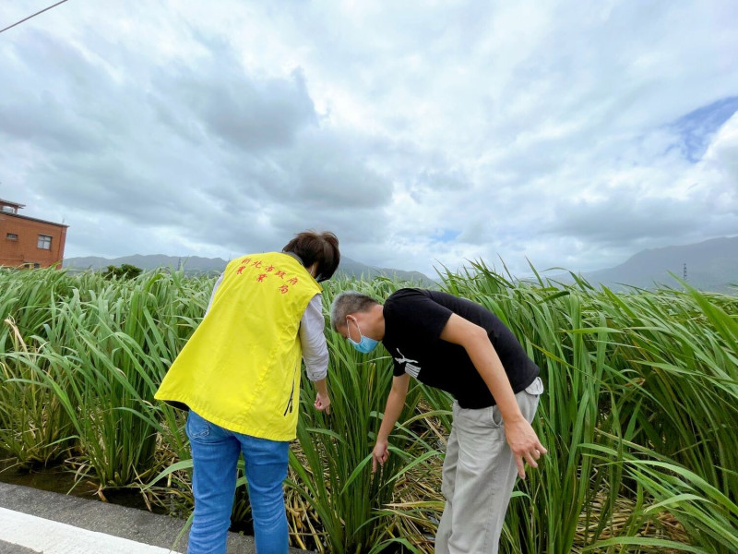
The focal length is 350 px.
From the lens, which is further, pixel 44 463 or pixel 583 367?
pixel 44 463

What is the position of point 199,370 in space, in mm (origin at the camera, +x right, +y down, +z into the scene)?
(-612, 338, 1278)

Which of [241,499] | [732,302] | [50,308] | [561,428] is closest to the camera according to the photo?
[561,428]

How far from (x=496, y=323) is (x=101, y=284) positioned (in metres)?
3.93

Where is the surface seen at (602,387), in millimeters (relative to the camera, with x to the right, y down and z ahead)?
(974, 459, 1474)

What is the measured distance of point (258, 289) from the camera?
4.10ft

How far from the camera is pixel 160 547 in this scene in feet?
4.47

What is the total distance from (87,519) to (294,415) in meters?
1.13

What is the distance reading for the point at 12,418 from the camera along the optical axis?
2.22 meters

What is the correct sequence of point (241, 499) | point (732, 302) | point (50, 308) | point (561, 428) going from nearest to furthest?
point (561, 428) < point (241, 499) < point (732, 302) < point (50, 308)

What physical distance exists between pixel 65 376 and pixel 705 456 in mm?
3142

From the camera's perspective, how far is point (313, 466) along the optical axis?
4.71 feet

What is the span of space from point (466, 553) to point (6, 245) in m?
42.7

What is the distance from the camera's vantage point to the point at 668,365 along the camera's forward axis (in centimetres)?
108

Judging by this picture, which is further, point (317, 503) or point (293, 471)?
point (293, 471)

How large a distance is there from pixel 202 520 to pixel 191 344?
0.61 metres

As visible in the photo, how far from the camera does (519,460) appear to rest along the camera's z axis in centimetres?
97

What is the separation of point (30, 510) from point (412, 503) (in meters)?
1.73

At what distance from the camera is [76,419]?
1.74m

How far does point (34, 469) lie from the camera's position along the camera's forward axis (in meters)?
2.05

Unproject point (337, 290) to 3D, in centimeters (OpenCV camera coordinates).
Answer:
(-24, 10, 270)

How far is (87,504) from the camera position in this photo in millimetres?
1643

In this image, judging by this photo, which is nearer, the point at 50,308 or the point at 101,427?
the point at 101,427
